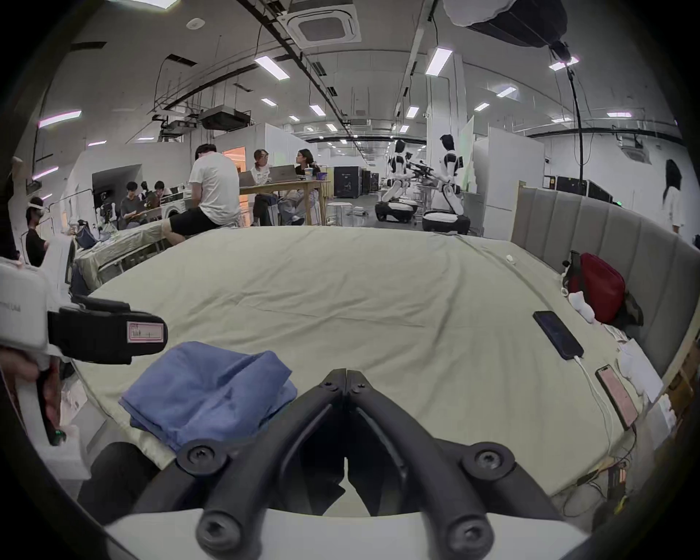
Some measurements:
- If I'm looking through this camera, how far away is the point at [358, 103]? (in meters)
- 6.042 m
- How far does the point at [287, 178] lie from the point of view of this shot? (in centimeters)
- 205.7 cm
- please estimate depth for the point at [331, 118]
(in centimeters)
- 652.7 cm
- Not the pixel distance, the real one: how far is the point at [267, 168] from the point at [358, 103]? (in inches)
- 253.3 in
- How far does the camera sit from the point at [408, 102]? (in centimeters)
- 530.3 cm
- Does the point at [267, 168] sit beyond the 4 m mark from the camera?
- No
